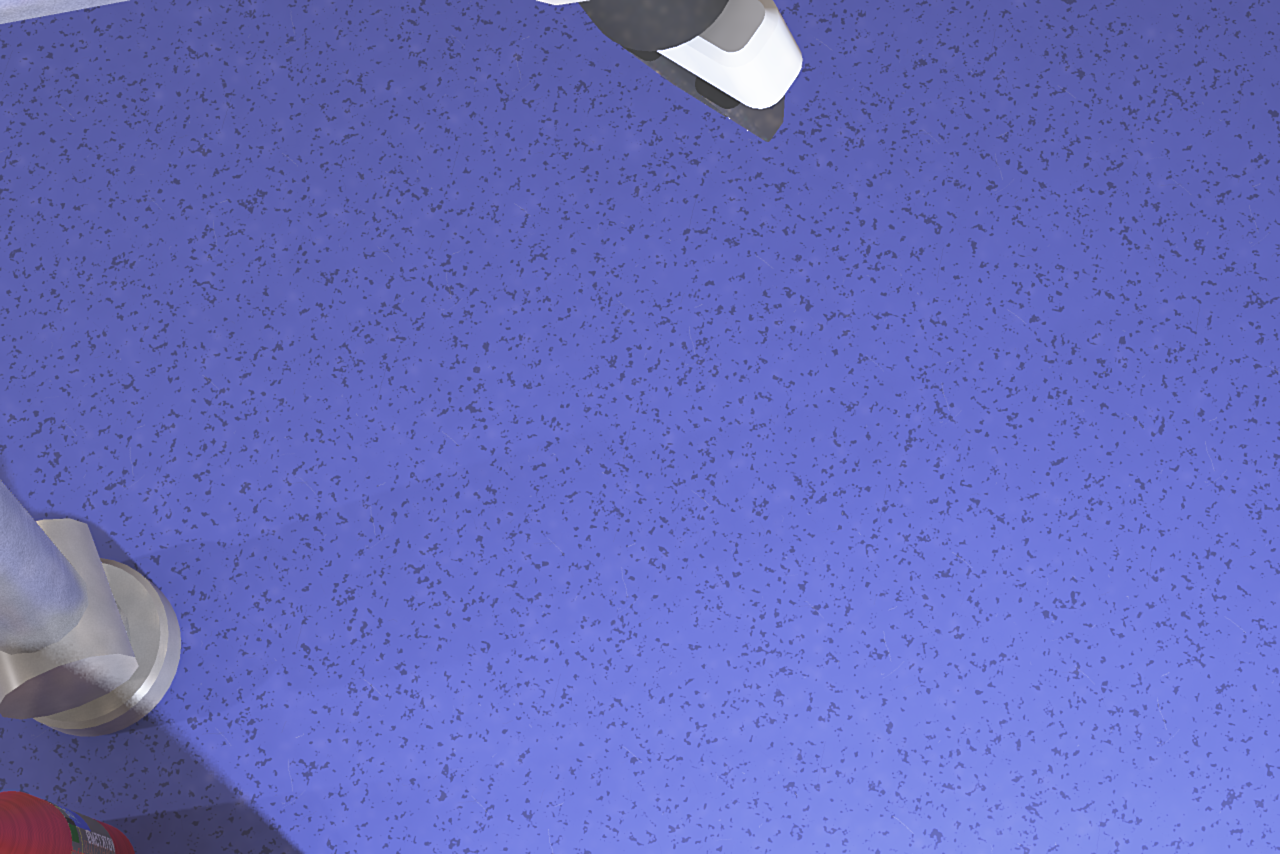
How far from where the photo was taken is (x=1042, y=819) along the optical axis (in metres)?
1.172

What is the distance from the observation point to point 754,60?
79.8 cm

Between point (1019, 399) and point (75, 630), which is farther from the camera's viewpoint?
point (1019, 399)

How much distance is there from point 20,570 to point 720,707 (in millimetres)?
440

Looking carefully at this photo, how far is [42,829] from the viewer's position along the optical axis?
3.495ft

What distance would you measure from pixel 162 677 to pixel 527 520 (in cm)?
25.5

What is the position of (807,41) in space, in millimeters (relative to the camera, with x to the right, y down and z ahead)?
(120, -275, 1361)

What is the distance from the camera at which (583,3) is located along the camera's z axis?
2.537 feet

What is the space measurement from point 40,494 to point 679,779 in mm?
475

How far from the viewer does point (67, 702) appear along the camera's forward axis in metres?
1.170

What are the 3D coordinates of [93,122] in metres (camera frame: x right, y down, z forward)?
(-0.397, -0.221, 1.383)

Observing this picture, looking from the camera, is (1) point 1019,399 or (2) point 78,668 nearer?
(2) point 78,668

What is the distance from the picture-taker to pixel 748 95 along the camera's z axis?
2.723ft

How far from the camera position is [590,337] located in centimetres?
129.9

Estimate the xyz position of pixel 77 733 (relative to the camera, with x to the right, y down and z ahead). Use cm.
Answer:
(-36.0, 19.6, 122.0)

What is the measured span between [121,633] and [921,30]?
687 millimetres

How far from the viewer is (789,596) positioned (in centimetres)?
123.0

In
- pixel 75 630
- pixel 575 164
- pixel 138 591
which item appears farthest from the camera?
pixel 575 164

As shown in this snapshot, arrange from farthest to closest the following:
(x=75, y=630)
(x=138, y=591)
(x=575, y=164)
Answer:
(x=575, y=164) → (x=138, y=591) → (x=75, y=630)

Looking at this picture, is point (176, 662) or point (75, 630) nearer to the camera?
point (75, 630)

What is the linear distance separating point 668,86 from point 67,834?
2.123ft

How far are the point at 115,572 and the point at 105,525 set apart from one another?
59mm

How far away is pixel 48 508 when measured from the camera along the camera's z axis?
50.69 inches
